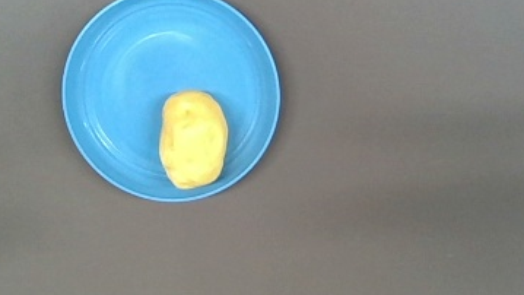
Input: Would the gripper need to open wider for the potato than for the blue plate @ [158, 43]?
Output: no
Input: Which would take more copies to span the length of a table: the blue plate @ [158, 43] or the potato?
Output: the potato
